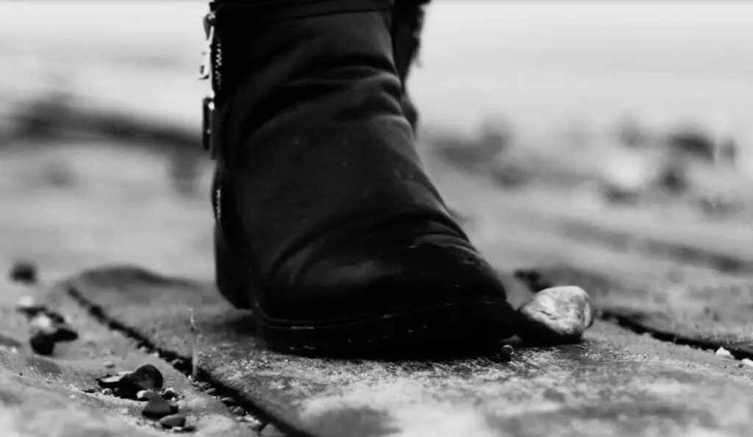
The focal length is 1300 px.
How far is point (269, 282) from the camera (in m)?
0.848
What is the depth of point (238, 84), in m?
0.910
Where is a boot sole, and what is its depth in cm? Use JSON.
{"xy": [379, 324], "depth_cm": 79.5}
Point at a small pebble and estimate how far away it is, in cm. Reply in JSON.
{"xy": [557, 316], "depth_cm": 84.9}
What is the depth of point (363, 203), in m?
0.834
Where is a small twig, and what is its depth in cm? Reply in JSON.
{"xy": [194, 347], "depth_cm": 82.7}
